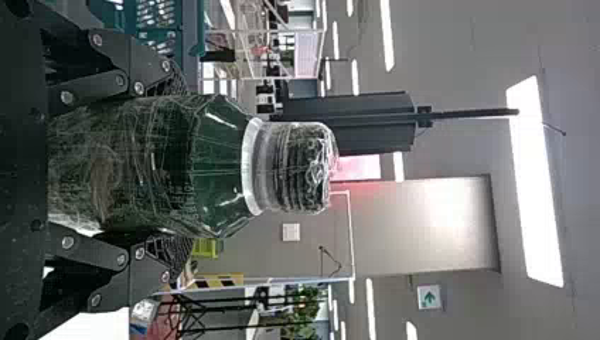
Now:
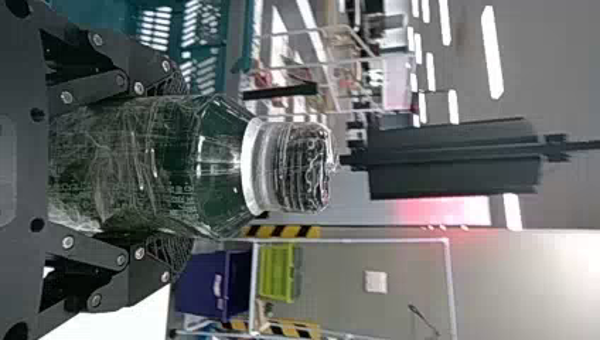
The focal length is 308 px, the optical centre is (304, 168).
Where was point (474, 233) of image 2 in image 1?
[369, 185]
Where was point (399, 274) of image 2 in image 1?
[310, 223]
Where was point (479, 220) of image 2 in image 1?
[372, 175]
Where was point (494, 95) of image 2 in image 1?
[387, 68]
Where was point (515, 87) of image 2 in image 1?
[404, 61]
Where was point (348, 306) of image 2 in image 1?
[268, 255]
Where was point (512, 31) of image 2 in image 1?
[403, 12]
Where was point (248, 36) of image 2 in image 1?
[201, 23]
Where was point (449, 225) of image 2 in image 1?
[350, 180]
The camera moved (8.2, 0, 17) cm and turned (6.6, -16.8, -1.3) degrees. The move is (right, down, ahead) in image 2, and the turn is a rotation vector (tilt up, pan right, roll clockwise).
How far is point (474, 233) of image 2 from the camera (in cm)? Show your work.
Same point in image 1: (369, 185)
Lens distortion: small
Corrected for the turn = (369, 185) rotated by (-6.6, 16.8, 1.3) degrees = (474, 228)
Disparity in y = 228 − 233 = -5 px, too small to triangulate
Depth ≈ 187.8 cm
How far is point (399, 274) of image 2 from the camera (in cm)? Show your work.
Same point in image 1: (310, 223)
Lens distortion: small
Corrected for the turn = (310, 223) rotated by (-6.6, 16.8, 1.3) degrees = (403, 266)
Disparity in y = 266 − 274 = -8 px, too small to triangulate
Depth ≈ 193.6 cm
